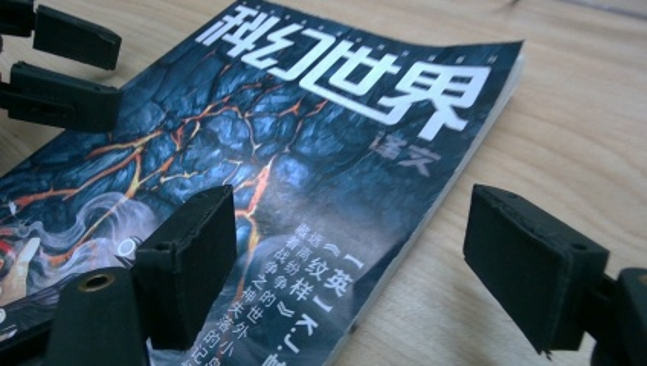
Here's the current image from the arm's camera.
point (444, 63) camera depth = 15 centimeters
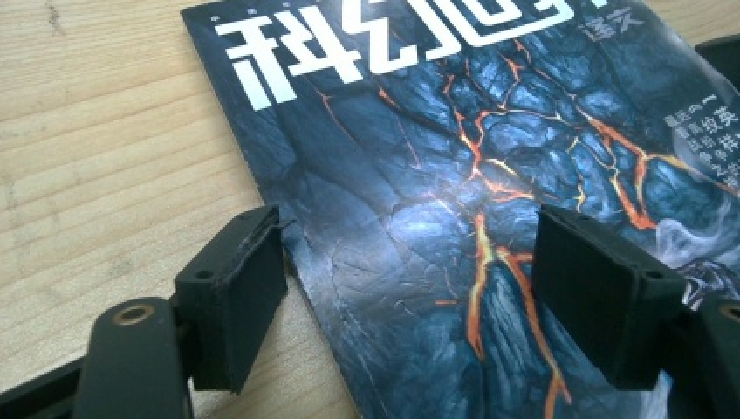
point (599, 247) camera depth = 7 centimeters
